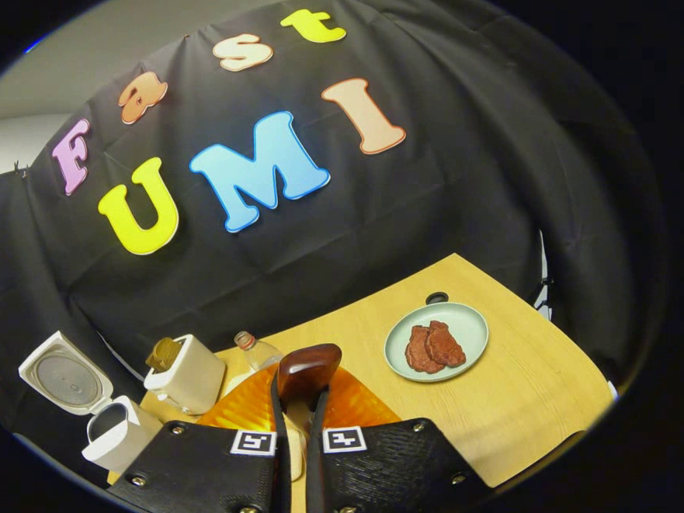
Prompt: At what distance from the camera does the surface at (388, 424) appear?
A) 2.8 inches
B) 4.1 inches
Response: A) 2.8 inches

Prompt: How far is it from the surface at (185, 278) over to the surface at (427, 396)?
A) 13.9 inches
B) 30.3 inches
Response: B) 30.3 inches

Prompt: From the camera's point of view, how much farther is the surface at (185, 278) than the surface at (323, 427)?
A) 7.3 inches
B) 4.0 inches
C) 13.4 inches
D) 24.6 inches
Response: D) 24.6 inches

Prompt: Judging from the image, how far is the surface at (304, 313) from the surface at (494, 188)?
A) 22.4 inches
B) 31.6 inches
C) 15.9 inches
Response: B) 31.6 inches

Prompt: Where along the depth axis is the surface at (345, 365), counting from the camera?
A) 30.1 inches
B) 19.8 inches
C) 45.6 inches
Response: B) 19.8 inches

Prompt: Which of the surface at (427, 396) and the surface at (304, 313) is at the greater distance from the camera?
A) the surface at (304, 313)
B) the surface at (427, 396)
Response: A) the surface at (304, 313)

